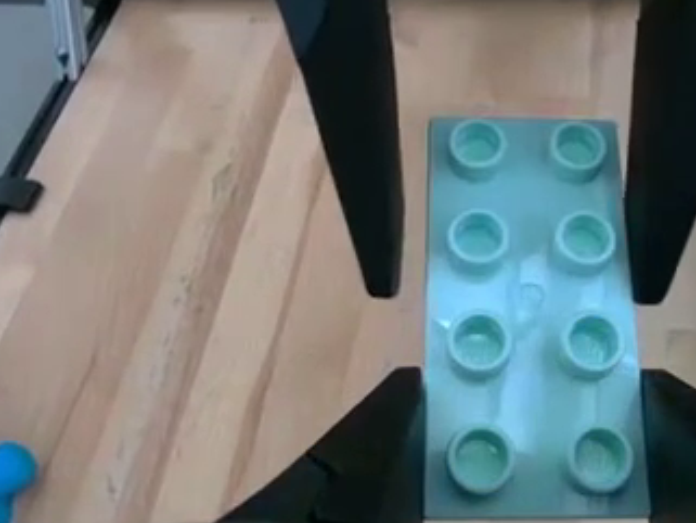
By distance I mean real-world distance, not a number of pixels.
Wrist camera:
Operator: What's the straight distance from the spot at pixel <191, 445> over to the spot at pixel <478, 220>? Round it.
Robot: 0.35 meters
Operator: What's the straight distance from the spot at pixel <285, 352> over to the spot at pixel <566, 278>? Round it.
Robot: 0.35 meters
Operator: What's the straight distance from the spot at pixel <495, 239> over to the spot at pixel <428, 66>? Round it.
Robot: 0.48 meters
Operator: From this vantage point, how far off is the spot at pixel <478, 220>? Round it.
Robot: 0.11 meters
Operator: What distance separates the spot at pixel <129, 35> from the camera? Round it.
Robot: 0.65 meters
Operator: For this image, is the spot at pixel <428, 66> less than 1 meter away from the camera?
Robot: Yes
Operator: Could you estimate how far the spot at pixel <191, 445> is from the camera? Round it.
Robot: 0.42 meters
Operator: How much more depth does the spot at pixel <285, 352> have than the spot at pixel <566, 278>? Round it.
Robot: 0.34 meters
